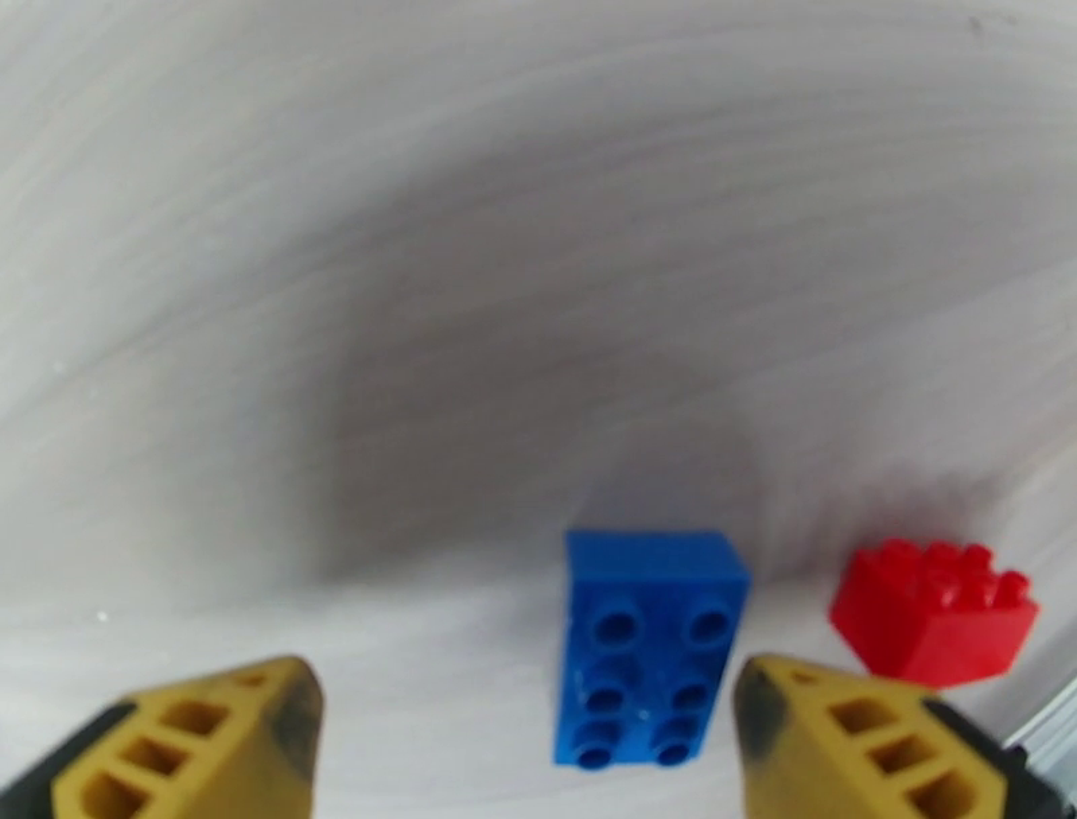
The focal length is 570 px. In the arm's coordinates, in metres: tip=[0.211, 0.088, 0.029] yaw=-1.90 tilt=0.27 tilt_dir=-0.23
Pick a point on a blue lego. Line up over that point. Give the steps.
Blue lego: pixel (656, 604)
Spot straight below the gripper: (546, 633)
Gap right in the picture: about 0.018 m
Gap up in the picture: about 0.018 m
Picture right, in the arm's axes = (cos(yaw), sin(yaw)) = (cos(-1.90), sin(-1.90)) = (-0.323, -0.946)
Picture up, in the arm's axes = (-sin(yaw), cos(yaw)) = (0.946, -0.323)
Move = gap right * picture right + gap up * picture up = 0.018 * (-0.323, -0.946) + 0.018 * (0.946, -0.323) = (0.011, -0.023) m
New position = tip + move = (0.211, 0.088) + (0.011, -0.023) = (0.222, 0.065) m
Distance to move = sqrt(0.011^2 + (-0.023)^2) = 0.025 m
Lined up already (within 0.02 m)? 0.025 >= 0.02, so no
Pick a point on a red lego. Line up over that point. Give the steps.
Red lego: pixel (929, 618)
Spot straight below the gripper: (546, 633)
Gap right in the picture: about 0.073 m
Gap up in the picture: about 0.011 m
Picture right, in the arm's axes = (cos(yaw), sin(yaw)) = (cos(-1.90), sin(-1.90)) = (-0.323, -0.946)
Picture up, in the arm's axes = (-sin(yaw), cos(yaw)) = (0.946, -0.323)
Move = gap right * picture right + gap up * picture up = 0.073 * (-0.323, -0.946) + 0.011 * (0.946, -0.323) = (-0.013, -0.073) m
New position = tip + move = (0.211, 0.088) + (-0.013, -0.073) = (0.198, 0.015) m
Distance to move = sqrt((-0.013)^2 + (-0.073)^2) = 0.074 m
Lined up already (within 0.02 m)? 0.074 >= 0.02, so no
